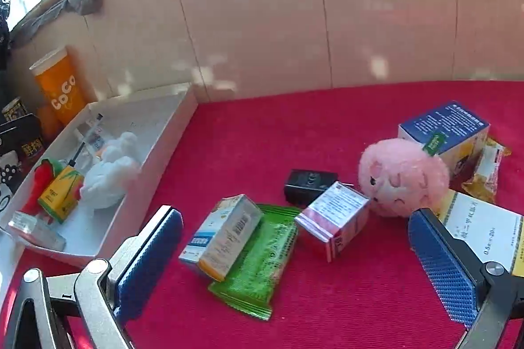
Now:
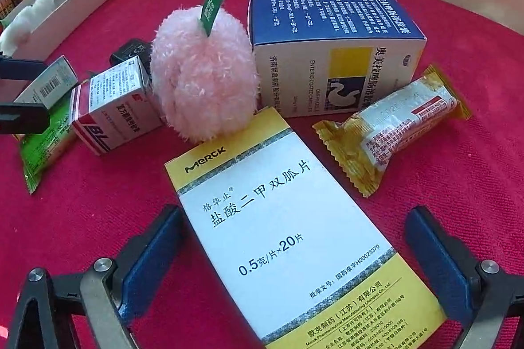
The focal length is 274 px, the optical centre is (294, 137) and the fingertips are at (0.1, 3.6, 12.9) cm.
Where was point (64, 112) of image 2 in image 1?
[264, 242]
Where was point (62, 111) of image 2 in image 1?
[260, 242]
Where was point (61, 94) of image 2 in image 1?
[253, 228]
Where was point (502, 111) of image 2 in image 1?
[517, 140]
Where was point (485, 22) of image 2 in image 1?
[482, 84]
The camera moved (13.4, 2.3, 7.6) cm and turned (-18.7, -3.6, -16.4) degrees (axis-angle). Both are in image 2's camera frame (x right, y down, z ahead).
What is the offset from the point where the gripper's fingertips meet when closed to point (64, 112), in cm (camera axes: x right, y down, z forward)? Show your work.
Same point in image 1: (264, 242)
Lens distortion: too large to triangulate
Depth ≈ 13.5 cm
Right of the camera ≈ -15.4 cm
Down from the camera ≈ -1.6 cm
From the fingertips = (right, down, depth) - fingertips = (-15.4, -1.6, 13.5) - (0.1, 3.6, 12.9) = (-15.5, -5.2, 0.6) cm
Between the fingers? no
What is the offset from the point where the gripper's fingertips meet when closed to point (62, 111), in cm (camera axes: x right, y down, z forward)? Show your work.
Same point in image 1: (260, 242)
Lens distortion: too large to triangulate
Depth ≈ 13.6 cm
Right of the camera ≈ -15.8 cm
Down from the camera ≈ -1.7 cm
From the fingertips = (right, down, depth) - fingertips = (-15.8, -1.7, 13.6) - (0.1, 3.6, 12.9) = (-15.9, -5.3, 0.7) cm
Between the fingers? no
